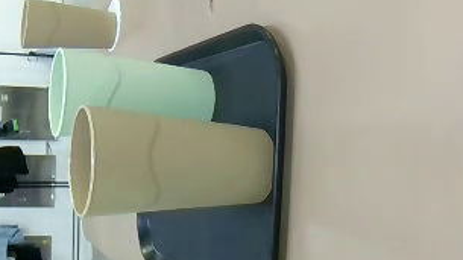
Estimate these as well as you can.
- If I poke the tan cup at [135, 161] on its left side, will it slide toward the centre of the photo?
Options: no | yes
- yes
- With columns numbered from the left edge, is the column shift that would bring the tan cup to the centre negative or positive?
Options: negative | positive
- positive
